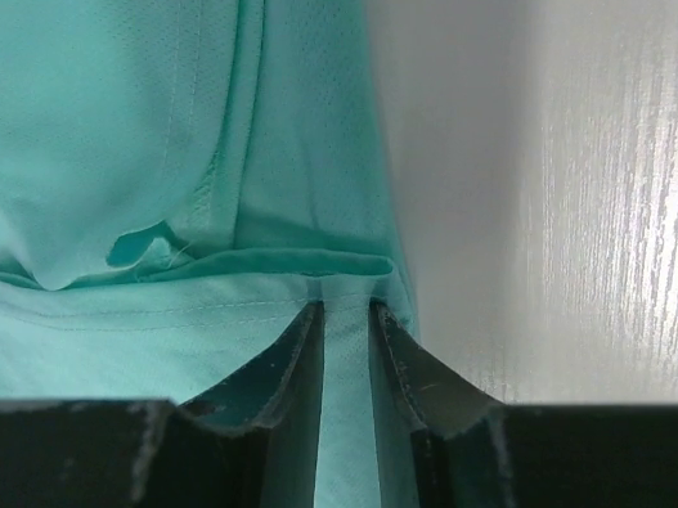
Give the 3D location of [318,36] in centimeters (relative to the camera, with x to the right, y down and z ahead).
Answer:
(-0.5, -5.8, 13.2)

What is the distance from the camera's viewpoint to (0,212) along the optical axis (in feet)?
0.618

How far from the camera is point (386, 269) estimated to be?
0.503 feet

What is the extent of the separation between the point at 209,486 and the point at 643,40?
0.130 metres

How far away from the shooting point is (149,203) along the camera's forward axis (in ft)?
0.536

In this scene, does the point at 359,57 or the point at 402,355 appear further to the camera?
the point at 359,57

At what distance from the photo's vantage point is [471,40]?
0.128m

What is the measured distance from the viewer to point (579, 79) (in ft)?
0.402

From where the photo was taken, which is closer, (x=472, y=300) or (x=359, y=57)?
(x=359, y=57)

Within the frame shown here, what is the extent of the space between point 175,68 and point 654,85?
125 mm

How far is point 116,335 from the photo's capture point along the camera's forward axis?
19.9 cm

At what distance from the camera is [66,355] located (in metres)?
0.221

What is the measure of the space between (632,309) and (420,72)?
90 mm

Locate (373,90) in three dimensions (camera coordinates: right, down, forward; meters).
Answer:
(0.010, -0.045, 0.139)

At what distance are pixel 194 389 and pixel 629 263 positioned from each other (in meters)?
0.160

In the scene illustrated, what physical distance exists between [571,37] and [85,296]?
0.592 feet

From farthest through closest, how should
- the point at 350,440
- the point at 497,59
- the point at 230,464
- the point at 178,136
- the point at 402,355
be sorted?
the point at 350,440, the point at 178,136, the point at 497,59, the point at 402,355, the point at 230,464

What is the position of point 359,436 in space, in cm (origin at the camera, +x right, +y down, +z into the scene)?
(0.8, 6.7, 18.3)

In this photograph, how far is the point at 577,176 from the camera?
0.132 meters

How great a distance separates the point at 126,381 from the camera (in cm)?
21.5

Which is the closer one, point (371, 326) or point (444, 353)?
point (371, 326)

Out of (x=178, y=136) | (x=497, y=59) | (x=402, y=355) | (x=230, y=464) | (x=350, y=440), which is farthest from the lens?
(x=350, y=440)

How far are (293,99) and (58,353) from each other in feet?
0.536
